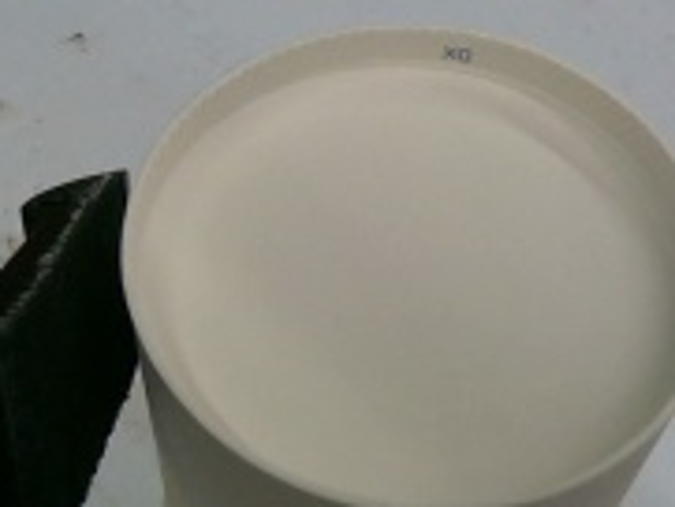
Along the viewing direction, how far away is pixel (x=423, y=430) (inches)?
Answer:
Approx. 3.2 inches.
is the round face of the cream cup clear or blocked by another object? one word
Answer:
Clear
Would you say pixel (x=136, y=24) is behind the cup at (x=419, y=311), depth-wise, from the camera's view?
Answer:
Yes.
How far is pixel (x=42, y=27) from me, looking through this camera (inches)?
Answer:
Approx. 14.7 inches.
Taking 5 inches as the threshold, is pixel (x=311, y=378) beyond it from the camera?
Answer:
No.
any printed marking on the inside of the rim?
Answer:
Yes, there's a small dark printed marking near the top of the rim.
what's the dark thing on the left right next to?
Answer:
It's next to the cream-coloured round cup.
